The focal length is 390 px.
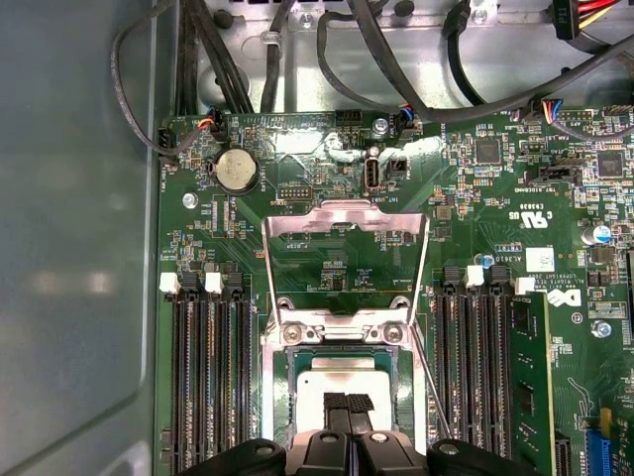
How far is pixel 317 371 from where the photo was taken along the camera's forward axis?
178mm

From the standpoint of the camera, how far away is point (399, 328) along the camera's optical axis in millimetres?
179

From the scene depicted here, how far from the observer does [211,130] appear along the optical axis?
0.185 metres

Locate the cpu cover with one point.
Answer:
(344, 211)

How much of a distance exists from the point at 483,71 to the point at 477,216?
0.082 m

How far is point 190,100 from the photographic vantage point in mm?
213

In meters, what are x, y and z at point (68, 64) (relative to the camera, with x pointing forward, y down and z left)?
(0.131, -0.060, 0.084)

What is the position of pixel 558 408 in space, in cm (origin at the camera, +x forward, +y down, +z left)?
(18.0, 7.6, -11.2)

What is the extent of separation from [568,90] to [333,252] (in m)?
0.149

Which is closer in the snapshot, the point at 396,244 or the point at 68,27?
the point at 68,27

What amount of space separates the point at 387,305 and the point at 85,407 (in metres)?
0.129

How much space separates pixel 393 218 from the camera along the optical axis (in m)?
0.142

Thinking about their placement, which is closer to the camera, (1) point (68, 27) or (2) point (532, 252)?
(1) point (68, 27)

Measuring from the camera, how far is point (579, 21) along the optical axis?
0.160 metres

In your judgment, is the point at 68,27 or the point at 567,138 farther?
the point at 567,138

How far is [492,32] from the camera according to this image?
210 millimetres

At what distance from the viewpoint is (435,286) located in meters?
0.185

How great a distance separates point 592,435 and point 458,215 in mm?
115
